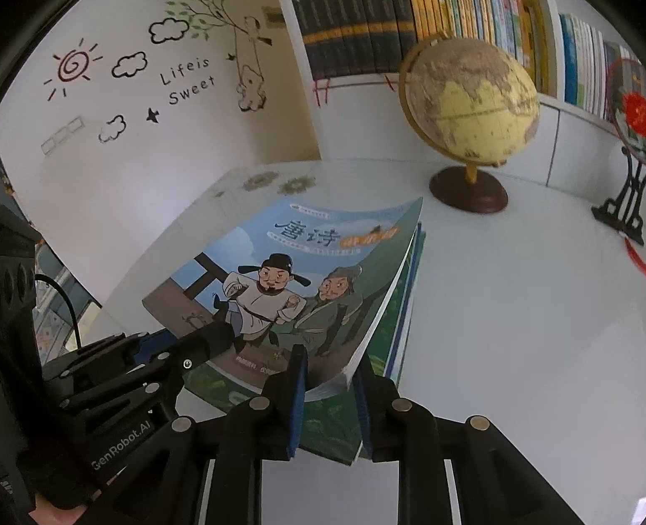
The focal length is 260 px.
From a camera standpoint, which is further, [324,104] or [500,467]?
[324,104]

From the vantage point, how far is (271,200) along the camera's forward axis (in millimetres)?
470

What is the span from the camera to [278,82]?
6.273ft

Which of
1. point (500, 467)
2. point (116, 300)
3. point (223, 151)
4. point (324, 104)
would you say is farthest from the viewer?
point (223, 151)

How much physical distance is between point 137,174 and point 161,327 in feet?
3.991

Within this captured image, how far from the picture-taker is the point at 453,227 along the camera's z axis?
31.6cm

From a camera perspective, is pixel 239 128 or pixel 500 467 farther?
pixel 239 128

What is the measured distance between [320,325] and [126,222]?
1398mm

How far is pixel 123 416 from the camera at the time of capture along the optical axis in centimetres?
5.6

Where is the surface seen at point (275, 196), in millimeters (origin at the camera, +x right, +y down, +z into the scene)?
(-89, -127, 476)

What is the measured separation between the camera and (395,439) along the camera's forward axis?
62 millimetres

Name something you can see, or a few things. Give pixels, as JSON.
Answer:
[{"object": "round fan", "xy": [637, 114]}]

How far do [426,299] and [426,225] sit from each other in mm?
126

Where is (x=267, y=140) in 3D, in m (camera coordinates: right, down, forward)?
(-0.468, -1.042, 1.971)

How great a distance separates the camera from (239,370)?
0.129 m

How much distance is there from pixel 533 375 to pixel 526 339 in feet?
0.127

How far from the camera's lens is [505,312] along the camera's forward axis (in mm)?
211

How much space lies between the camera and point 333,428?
0.129 metres
